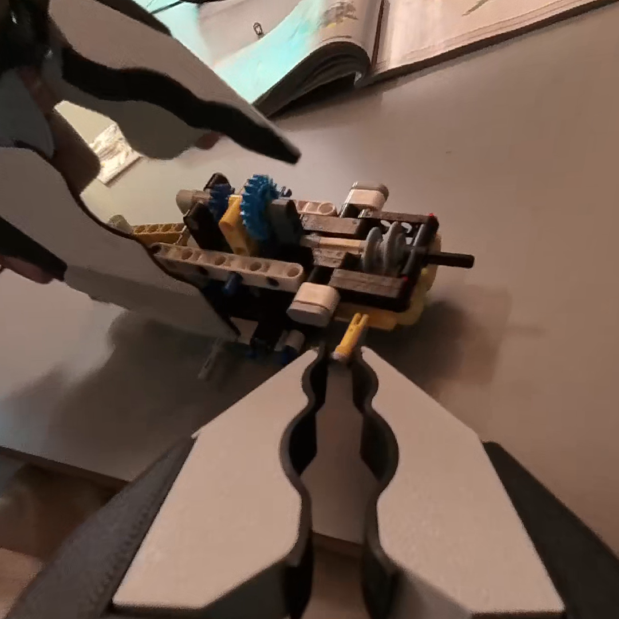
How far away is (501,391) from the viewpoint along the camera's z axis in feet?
0.481

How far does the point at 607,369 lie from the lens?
0.137 meters

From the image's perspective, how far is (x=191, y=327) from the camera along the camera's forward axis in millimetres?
188

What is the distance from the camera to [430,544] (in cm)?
6.6

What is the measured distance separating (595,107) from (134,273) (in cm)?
21.2

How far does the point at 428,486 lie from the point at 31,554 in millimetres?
267

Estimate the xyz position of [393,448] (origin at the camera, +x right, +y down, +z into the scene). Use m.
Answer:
(0.017, 0.029, 0.090)

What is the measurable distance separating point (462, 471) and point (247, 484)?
1.58 inches

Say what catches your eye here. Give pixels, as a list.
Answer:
- yellow pin (351, 336)

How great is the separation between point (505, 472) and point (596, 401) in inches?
2.84

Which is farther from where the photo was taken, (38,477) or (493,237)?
(38,477)

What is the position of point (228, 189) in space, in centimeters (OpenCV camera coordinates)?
(-2.9, -4.2, 18.7)

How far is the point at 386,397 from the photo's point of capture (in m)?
0.105

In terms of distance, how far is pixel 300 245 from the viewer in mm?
176

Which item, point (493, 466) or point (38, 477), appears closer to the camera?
point (493, 466)

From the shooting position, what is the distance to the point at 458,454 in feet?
0.279

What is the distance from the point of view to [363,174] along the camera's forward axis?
0.263 meters
